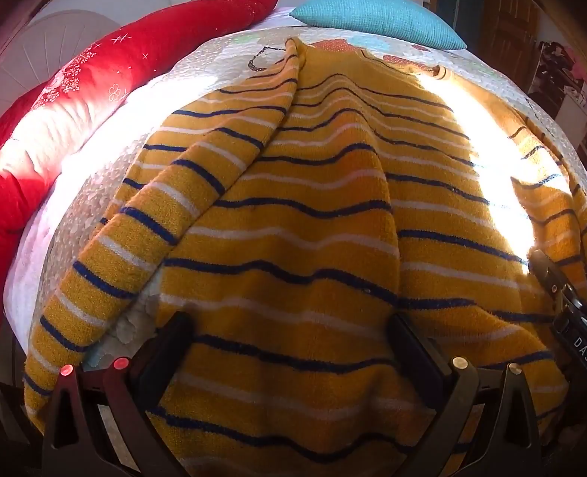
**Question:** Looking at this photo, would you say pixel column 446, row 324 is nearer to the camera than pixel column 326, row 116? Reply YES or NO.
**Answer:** YES.

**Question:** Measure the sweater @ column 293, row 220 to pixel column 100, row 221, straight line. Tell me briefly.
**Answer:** Somewhere around 15.5 cm.

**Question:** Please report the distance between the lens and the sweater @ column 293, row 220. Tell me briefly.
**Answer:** Roughly 11.8 cm.

